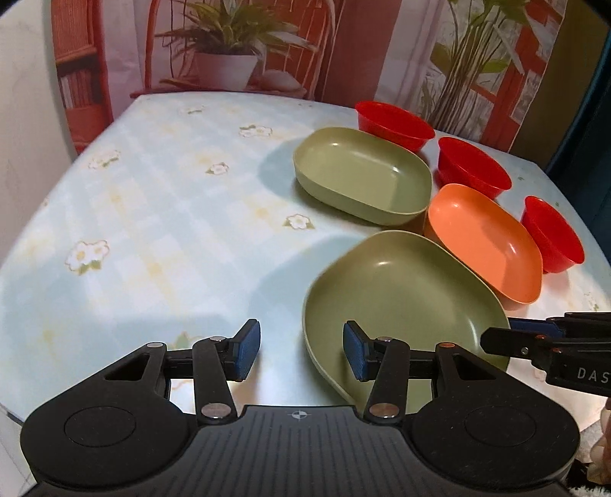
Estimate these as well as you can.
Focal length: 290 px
(1) Is pixel (91,187) nearer than 180 millimeters to the camera or not? Answer yes or no.
Solution: No
(2) How far apart are pixel (256,109) and pixel (482,176) in real space, point to point in mm?
Solution: 364 millimeters
(3) Does the camera see pixel (482,176) at a greater distance than pixel (94,194)? Answer yes or no.
Solution: Yes
(4) Taking 380 millimeters as the threshold, is pixel (382,316) beyond it from the camera? Answer yes or no.
Solution: No
(5) I'm checking: pixel (501,211) further than 200 millimeters from the camera? Answer yes or no.
Solution: Yes
